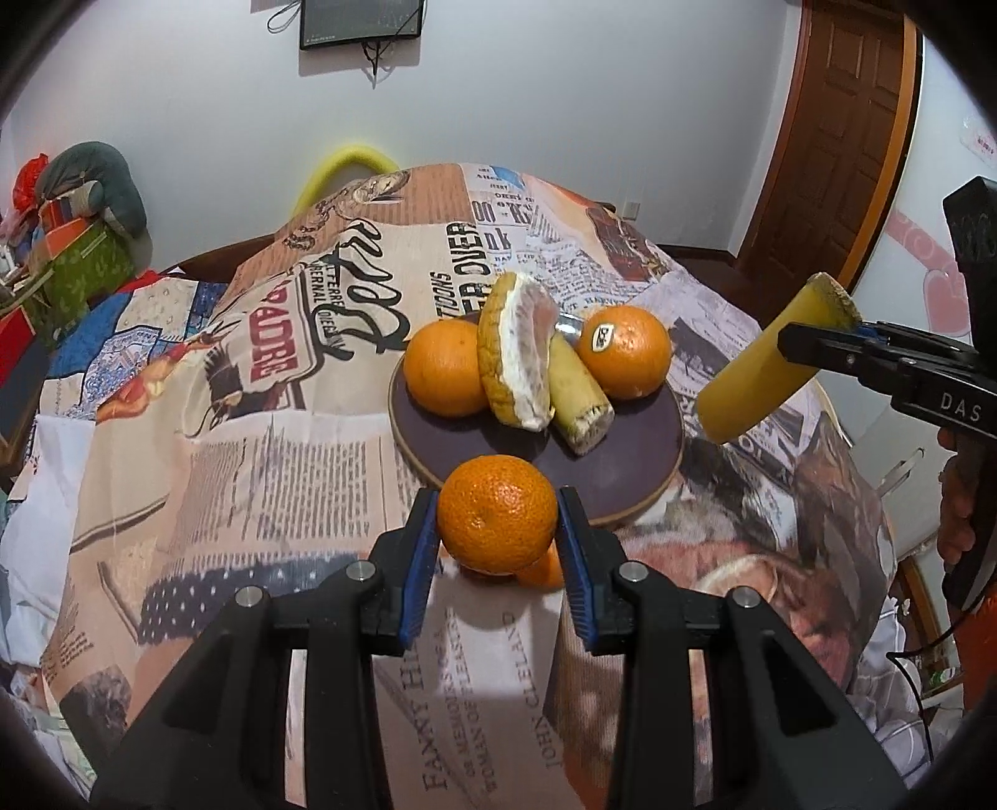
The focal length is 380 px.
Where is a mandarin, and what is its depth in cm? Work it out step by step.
Pixel: (496, 520)
Opposite edges: (436, 516), (557, 516)
Apparent size = 557 − 436 = 121 px
Real size ≈ 3.5 cm
Distance from the camera = focal length × real size ÷ apparent size = 380 × 3.5 ÷ 121 = 11.0 cm
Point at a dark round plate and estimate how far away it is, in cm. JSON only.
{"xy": [623, 480], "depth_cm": 21.4}
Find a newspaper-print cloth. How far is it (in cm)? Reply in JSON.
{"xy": [262, 449], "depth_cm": 19.5}
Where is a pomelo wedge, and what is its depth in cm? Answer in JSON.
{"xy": [516, 358], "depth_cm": 20.6}
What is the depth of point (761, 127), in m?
1.352
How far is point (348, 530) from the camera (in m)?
0.175
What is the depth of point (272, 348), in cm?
27.3
